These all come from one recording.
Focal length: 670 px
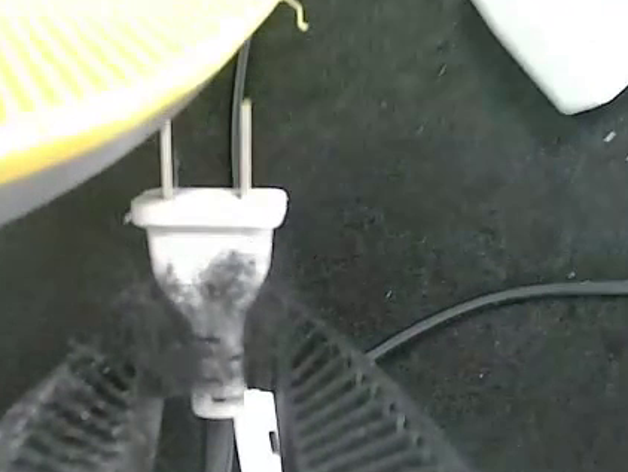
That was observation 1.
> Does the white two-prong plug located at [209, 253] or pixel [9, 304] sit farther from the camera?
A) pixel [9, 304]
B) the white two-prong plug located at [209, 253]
A
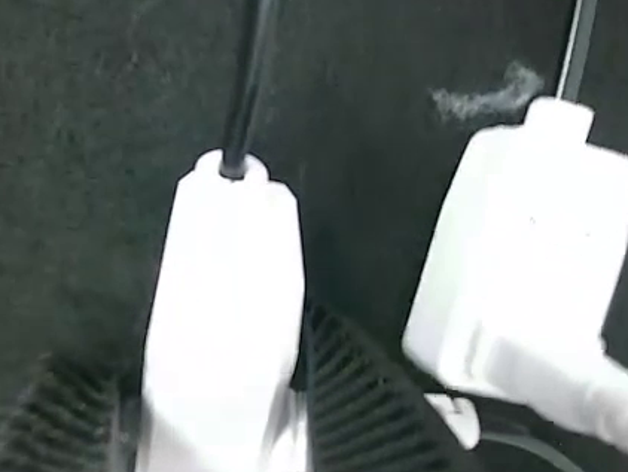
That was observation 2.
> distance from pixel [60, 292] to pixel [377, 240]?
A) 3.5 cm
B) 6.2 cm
B
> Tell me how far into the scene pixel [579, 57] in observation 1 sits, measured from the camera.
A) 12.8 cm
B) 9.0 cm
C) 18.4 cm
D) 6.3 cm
C
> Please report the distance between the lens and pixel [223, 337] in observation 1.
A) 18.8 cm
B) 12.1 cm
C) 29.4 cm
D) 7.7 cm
B
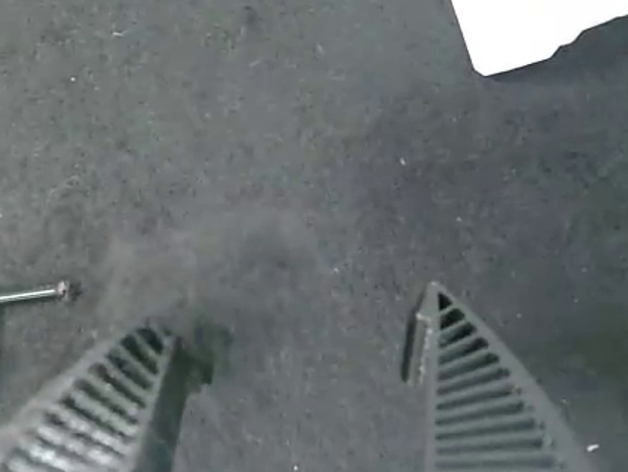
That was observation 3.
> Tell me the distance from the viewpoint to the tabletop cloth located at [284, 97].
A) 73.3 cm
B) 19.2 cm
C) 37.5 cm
B
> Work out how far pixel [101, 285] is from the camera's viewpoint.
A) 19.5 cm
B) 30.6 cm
A
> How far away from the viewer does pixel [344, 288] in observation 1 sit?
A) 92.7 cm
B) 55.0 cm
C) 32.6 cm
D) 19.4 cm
D
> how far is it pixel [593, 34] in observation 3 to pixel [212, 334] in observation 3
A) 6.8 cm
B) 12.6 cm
B
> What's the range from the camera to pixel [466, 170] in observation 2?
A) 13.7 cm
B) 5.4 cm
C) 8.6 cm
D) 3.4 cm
A
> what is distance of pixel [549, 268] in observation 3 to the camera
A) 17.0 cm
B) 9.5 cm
A
